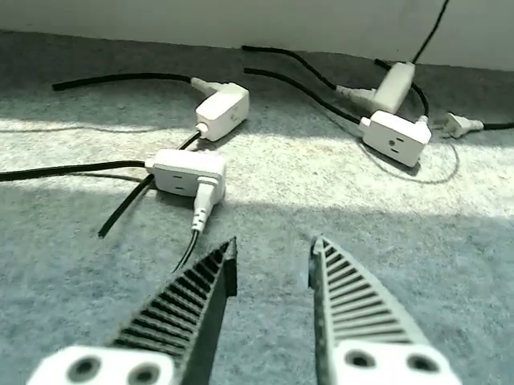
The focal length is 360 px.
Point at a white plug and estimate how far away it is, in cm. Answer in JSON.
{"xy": [398, 138], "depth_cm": 30.7}
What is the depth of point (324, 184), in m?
0.294
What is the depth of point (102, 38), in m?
0.389
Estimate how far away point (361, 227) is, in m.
0.270
